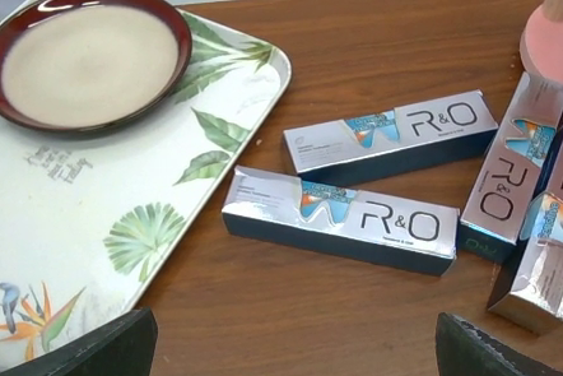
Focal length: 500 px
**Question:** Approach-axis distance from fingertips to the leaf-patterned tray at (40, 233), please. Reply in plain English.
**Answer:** Along the tool axis, the leaf-patterned tray at (40, 233) sits beyond the tool tip by 0.204 m.

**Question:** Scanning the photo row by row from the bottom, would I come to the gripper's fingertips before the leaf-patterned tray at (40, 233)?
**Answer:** Yes.

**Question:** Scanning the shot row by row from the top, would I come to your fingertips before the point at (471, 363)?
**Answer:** Yes.

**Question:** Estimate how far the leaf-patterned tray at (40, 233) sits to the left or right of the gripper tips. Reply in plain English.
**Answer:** Compared with the fingertips, the leaf-patterned tray at (40, 233) sits off to the side by 0.227 m to the left.

